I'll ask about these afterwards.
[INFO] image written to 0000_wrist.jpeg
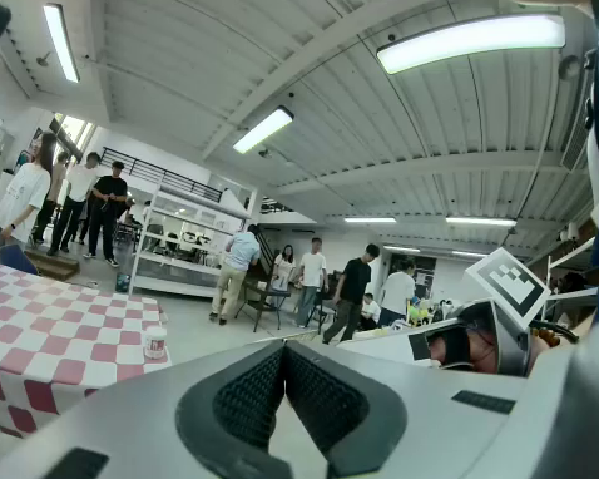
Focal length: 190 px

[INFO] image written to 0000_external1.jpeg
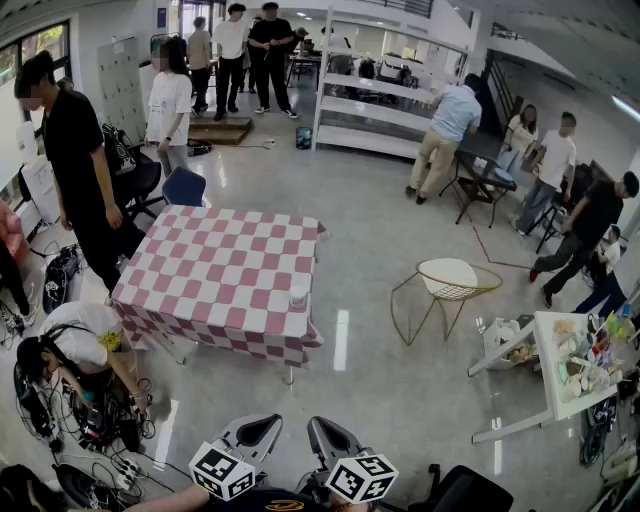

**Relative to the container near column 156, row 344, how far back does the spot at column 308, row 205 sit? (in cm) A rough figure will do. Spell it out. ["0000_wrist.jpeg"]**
Four hundred ninety-four centimetres

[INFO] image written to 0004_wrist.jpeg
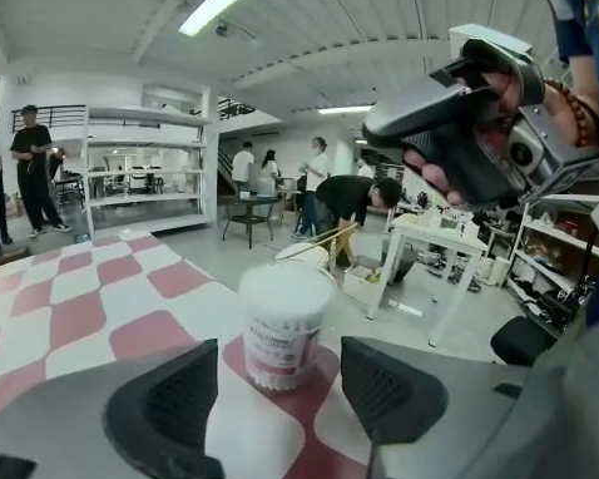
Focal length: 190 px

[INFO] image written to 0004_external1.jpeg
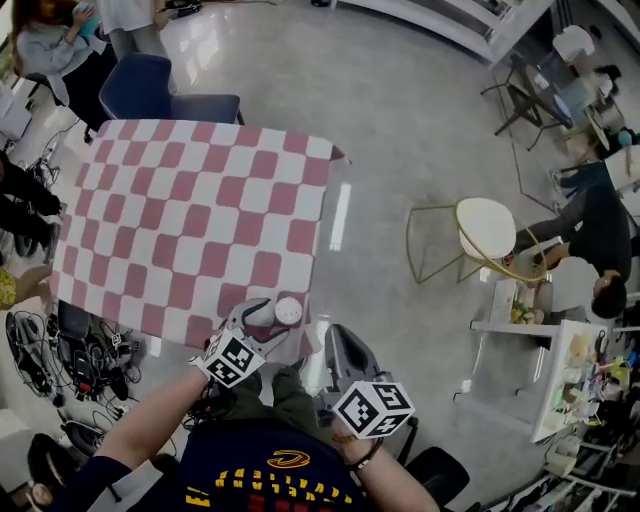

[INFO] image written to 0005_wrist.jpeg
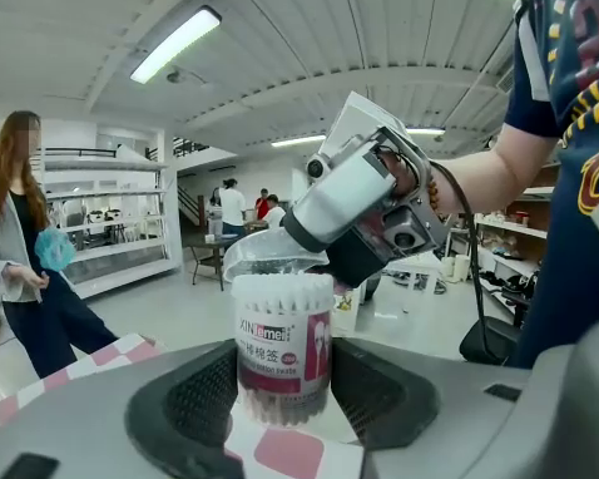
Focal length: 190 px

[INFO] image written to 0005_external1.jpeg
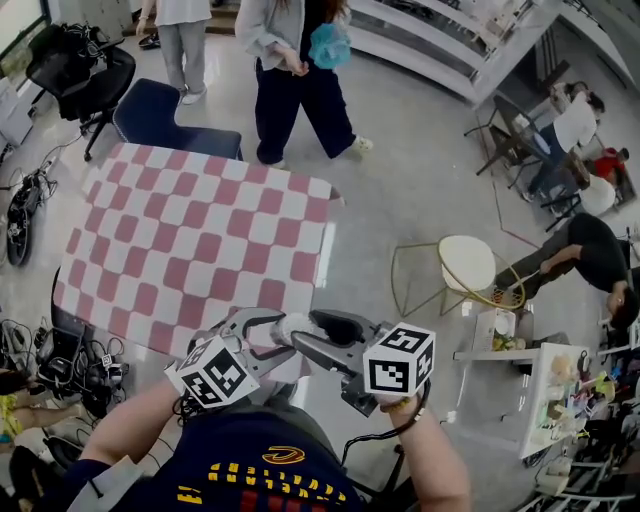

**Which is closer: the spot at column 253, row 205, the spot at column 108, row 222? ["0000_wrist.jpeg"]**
The spot at column 108, row 222

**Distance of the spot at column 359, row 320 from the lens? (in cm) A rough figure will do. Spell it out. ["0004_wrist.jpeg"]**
One hundred forty-two centimetres

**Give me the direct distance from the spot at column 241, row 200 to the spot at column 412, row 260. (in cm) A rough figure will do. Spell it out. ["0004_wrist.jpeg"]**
Two hundred twenty-two centimetres

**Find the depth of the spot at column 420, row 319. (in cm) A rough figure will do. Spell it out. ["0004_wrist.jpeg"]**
One hundred forty-eight centimetres

